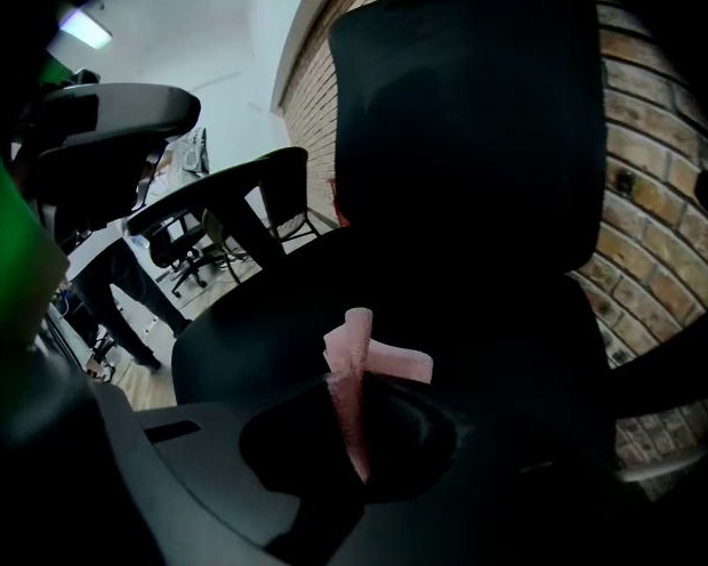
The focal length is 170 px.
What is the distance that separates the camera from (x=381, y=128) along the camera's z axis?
9.52 inches

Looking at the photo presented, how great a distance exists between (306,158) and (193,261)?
5.698 ft

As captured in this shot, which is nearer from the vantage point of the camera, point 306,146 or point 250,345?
point 250,345

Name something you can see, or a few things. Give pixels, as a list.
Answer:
- dark seat (443,300)
- cloth (379,358)

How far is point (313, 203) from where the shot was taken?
6.355ft

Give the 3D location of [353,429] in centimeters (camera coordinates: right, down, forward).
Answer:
(0.0, 9.6, 9.3)

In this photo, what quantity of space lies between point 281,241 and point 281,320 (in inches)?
21.91

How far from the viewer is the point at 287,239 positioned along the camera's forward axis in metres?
0.708

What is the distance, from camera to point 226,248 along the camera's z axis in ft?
1.963

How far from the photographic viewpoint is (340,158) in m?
0.303

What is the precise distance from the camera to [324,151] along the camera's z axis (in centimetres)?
105.2

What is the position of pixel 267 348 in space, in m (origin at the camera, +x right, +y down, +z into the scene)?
(-0.100, 0.076, 0.180)

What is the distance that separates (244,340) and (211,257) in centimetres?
202.2

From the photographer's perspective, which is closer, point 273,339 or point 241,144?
point 273,339

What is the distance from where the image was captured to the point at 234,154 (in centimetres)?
156.5

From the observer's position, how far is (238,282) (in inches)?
32.89

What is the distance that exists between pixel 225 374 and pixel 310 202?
2256mm

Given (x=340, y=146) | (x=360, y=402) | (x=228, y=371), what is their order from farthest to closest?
(x=340, y=146) > (x=228, y=371) > (x=360, y=402)
